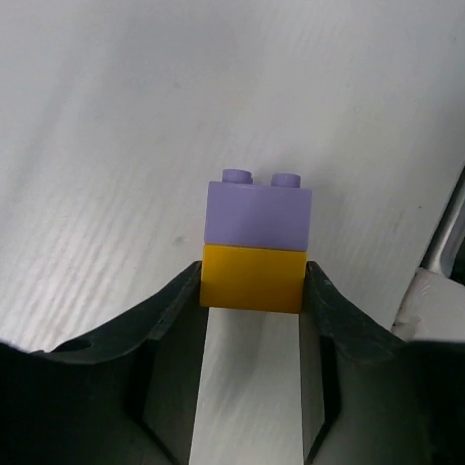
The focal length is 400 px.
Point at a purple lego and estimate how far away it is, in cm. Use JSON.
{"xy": [249, 215], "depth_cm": 11.8}
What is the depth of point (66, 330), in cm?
15.9
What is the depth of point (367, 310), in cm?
16.2
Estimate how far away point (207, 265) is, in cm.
11.9
